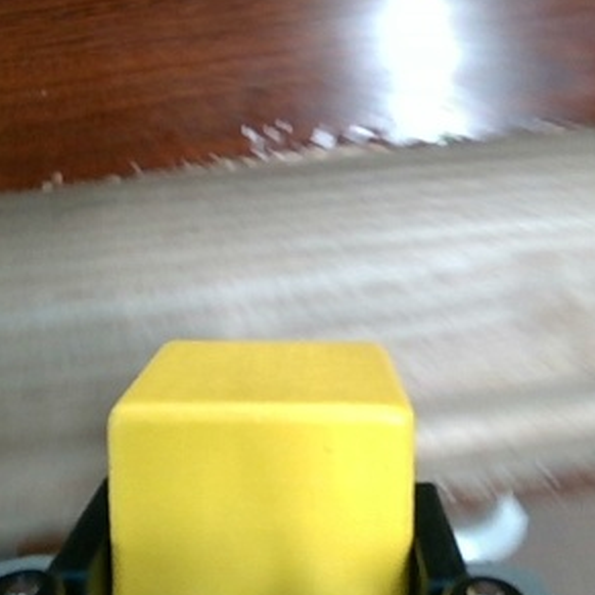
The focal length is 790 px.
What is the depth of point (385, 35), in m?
0.23
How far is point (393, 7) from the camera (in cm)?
22.6
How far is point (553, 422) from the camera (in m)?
0.28
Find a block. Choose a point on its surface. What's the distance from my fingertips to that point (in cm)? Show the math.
Where the fingertips would meet: pixel (276, 524), depth ≈ 16.4 cm
Block: pixel (262, 456), depth ≈ 13.1 cm
Ahead = object depth - fingertip depth = 13.1 - 16.4 = -3.3 cm
Right of the fingertips ≈ 0.0 cm
Down from the fingertips ≈ -2.3 cm
Distance = sqrt(ahead^2 + right^2 + down^2) = sqrt((-3.3)^2 + 0.0^2 + (-2.3)^2) = 4.0 cm
